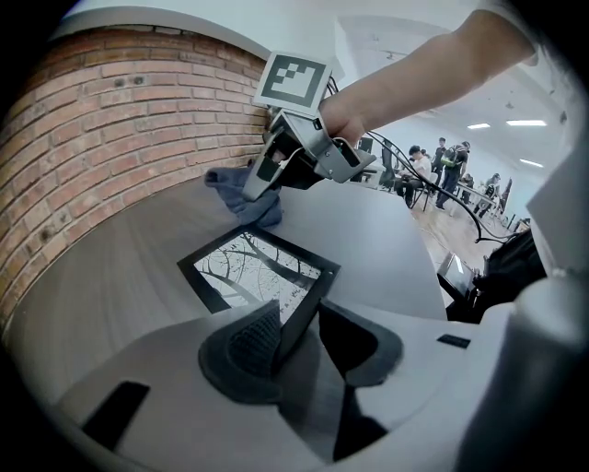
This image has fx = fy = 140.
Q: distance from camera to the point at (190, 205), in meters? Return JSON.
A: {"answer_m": 0.288}
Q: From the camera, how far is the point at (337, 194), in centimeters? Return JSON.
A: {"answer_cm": 36.5}
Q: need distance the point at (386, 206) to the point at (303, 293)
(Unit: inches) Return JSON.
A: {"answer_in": 12.5}
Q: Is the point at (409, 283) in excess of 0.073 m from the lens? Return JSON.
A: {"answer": true}
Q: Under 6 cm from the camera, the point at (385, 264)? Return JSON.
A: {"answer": false}
